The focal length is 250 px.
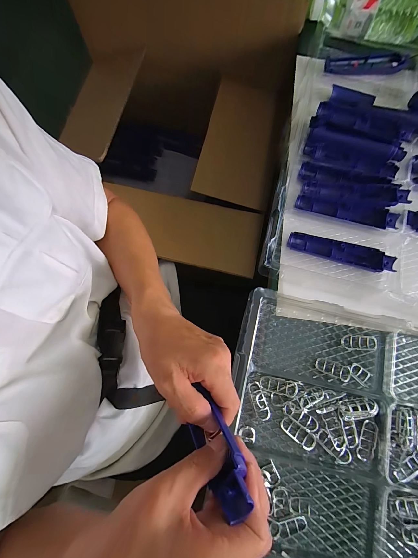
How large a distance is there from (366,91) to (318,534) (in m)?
0.756

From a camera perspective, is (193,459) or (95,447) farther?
(95,447)

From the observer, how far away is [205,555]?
138 millimetres

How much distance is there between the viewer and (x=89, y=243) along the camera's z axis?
32.4 cm

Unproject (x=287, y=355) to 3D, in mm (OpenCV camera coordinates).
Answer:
(119, 118, 356)

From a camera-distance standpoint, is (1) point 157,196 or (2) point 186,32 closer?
(1) point 157,196

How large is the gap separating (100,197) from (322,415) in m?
0.429

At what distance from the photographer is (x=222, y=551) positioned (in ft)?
0.461

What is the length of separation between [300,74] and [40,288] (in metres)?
0.615

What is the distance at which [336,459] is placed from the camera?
1.003 ft

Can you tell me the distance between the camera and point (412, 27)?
547 mm

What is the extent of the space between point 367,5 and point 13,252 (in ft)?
2.489

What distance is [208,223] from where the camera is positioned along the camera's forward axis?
2.083ft

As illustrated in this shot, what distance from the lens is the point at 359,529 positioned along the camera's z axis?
0.934 ft

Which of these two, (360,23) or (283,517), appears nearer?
(283,517)

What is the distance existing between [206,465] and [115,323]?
0.681ft

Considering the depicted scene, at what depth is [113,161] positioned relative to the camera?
84.6 cm

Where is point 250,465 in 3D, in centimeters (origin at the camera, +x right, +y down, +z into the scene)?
(3.4, 15.3, 18.5)

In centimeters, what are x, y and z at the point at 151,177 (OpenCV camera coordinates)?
(-18.3, -31.3, 83.2)

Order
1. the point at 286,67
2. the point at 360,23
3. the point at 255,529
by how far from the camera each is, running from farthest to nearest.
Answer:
the point at 286,67
the point at 360,23
the point at 255,529

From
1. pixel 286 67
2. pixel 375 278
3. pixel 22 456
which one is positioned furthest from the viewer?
pixel 286 67

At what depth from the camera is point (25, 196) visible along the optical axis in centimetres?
21.6

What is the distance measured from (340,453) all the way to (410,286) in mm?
276
